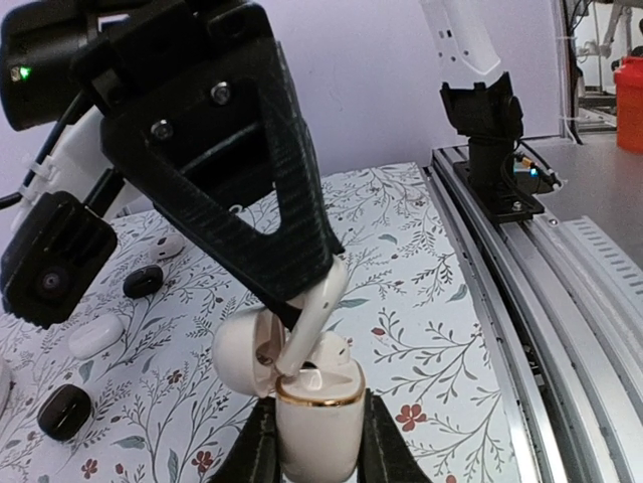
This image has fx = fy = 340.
Which sits closer to the camera, the surface at [396, 406] or the surface at [283, 38], in this frame? The surface at [396, 406]
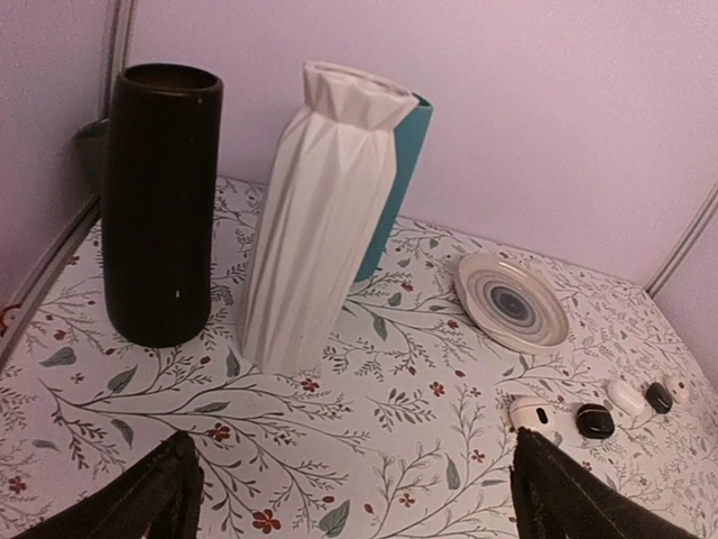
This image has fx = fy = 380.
Which sits closer to the camera, the surface at [245, 418] or the surface at [668, 440], in this frame? The surface at [245, 418]
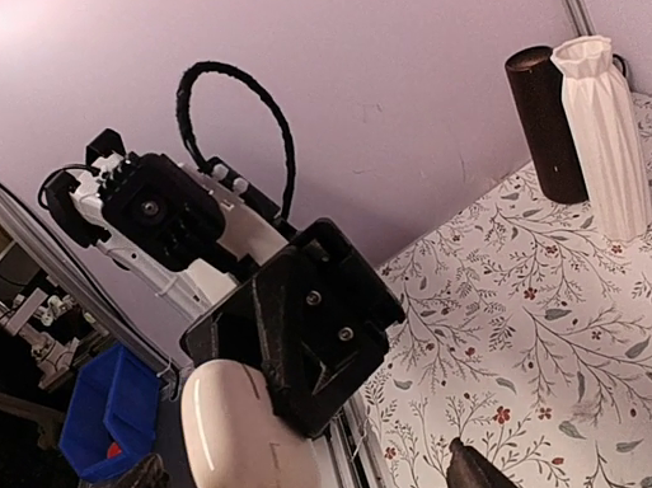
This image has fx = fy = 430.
Which sits closer to the camera, the surface at [473, 137] or the surface at [592, 332], in this frame? The surface at [592, 332]
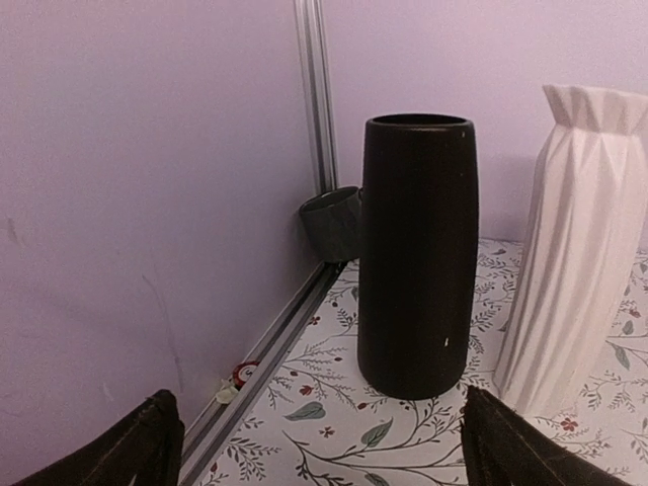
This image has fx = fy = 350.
Which sits closer to the camera, the surface at [407, 87] or the surface at [403, 367], in this frame? The surface at [403, 367]
